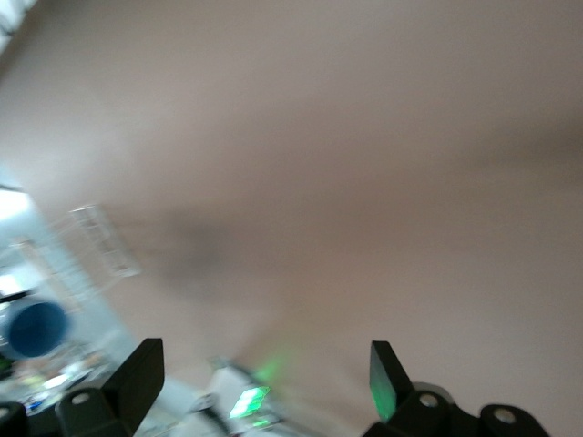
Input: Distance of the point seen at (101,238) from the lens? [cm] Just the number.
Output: 100.5
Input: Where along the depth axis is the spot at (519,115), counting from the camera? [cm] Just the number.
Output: 31.8
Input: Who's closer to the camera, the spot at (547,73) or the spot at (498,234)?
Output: spot at (547,73)
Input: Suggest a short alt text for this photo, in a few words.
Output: Blurry view past black gripper fingers
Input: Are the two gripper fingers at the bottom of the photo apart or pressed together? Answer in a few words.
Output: Apart, gripper open
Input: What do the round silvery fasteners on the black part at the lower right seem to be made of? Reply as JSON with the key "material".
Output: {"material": "metal"}
